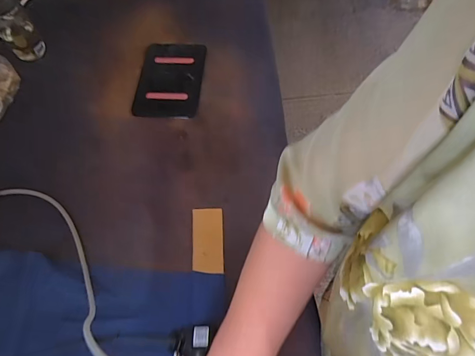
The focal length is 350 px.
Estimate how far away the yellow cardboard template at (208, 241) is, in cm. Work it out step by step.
Edge pixels: (208, 208), (207, 273)
Real size ≈ 11.6 cm
Apparent size = √((208 - 207)² + (273 - 208)²) = 65 px
Depth = focal length · real size / apparent size = 350 · 11.6 / 65 = 62.5 cm
